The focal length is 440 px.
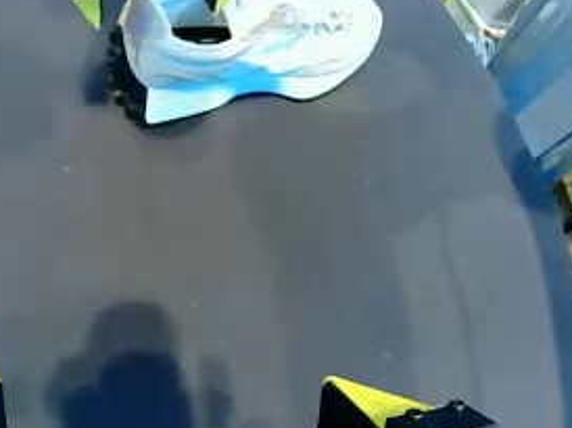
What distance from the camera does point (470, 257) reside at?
43.0 centimetres

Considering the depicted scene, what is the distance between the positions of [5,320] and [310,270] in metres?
0.250

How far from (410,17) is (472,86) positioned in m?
0.122

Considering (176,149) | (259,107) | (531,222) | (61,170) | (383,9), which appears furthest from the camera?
(383,9)

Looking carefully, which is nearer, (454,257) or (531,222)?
(454,257)

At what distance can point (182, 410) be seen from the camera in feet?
0.986

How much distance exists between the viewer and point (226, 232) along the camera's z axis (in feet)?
1.181

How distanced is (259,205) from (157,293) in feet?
0.375

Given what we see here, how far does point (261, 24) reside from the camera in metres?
0.331

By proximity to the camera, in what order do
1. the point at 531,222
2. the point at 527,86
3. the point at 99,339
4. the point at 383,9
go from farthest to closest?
the point at 527,86 → the point at 383,9 → the point at 531,222 → the point at 99,339

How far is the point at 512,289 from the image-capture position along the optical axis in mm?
436

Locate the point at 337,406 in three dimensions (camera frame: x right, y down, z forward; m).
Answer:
(0.016, 0.051, 0.111)

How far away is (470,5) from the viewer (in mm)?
1615

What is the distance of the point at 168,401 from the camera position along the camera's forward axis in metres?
0.300

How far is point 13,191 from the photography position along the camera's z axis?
1.035 ft

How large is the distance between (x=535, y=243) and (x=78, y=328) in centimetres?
49.3

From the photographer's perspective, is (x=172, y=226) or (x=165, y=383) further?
(x=172, y=226)

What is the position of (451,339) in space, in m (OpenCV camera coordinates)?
(0.164, 0.115, 0.392)

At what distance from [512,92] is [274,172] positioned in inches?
26.82

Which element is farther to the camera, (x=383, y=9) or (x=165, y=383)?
(x=383, y=9)

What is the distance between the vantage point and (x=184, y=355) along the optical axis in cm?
31.6

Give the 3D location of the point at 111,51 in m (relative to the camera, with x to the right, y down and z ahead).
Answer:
(-0.160, -0.159, 0.379)

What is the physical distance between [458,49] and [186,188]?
1.411 ft
